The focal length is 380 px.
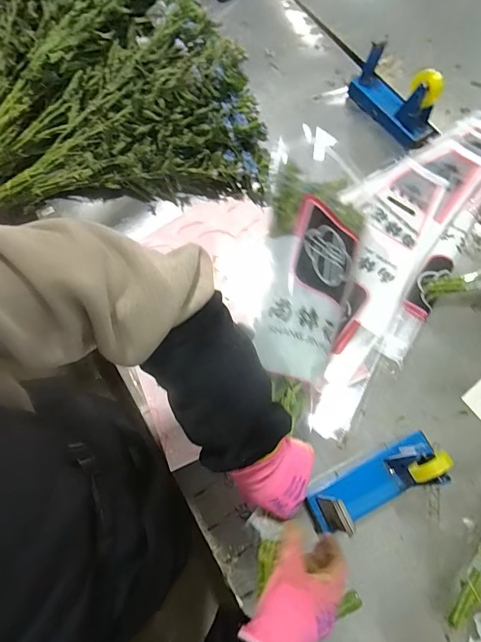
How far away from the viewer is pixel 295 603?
363 millimetres

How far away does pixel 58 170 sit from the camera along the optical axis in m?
0.762

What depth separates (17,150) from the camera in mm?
784

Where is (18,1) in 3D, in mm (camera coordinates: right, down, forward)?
(-450, -652, 782)

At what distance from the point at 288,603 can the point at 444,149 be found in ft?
2.784

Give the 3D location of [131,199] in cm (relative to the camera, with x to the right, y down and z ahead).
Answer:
(-21.7, -24.4, 76.9)

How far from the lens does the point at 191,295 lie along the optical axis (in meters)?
0.332

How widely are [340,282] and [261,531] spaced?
0.331 m

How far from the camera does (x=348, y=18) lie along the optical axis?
1203mm

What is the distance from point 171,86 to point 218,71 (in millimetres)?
94

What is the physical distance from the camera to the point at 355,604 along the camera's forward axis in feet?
1.716

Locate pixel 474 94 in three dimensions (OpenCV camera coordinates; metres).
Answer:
(0.532, -0.516, 0.835)

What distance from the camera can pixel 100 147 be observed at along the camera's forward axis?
2.450 feet

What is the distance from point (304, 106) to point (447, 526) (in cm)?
85.4

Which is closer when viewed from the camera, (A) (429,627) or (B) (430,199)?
(A) (429,627)

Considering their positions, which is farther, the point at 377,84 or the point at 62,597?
the point at 377,84

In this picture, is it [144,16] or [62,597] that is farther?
[144,16]

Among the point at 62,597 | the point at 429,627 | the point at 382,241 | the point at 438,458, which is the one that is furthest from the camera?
the point at 382,241

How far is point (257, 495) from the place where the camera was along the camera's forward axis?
409mm

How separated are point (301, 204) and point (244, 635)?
494 mm

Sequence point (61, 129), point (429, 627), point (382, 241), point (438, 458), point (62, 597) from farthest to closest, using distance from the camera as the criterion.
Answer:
point (61, 129)
point (382, 241)
point (429, 627)
point (438, 458)
point (62, 597)

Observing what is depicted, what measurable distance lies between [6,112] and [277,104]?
0.543m

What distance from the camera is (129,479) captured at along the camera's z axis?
0.450 m
